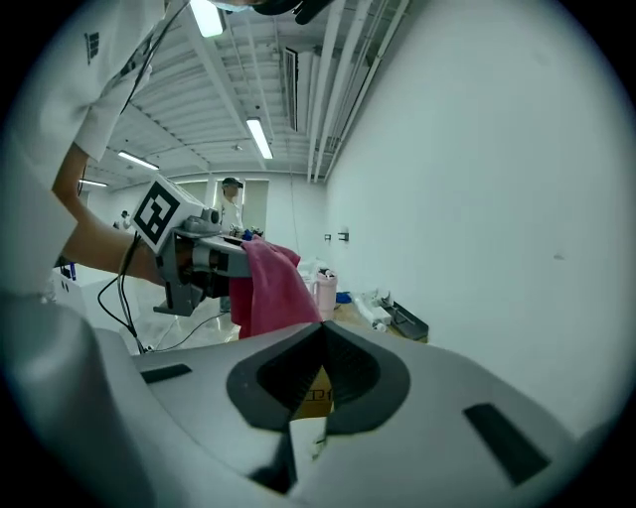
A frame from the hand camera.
the spot at (456,280) observed depth:
0.41 metres
the spot at (348,123) observed depth:
1.53 metres
the spot at (396,274) observed depth:
0.80 metres
the spot at (250,223) observed depth:
3.87 metres
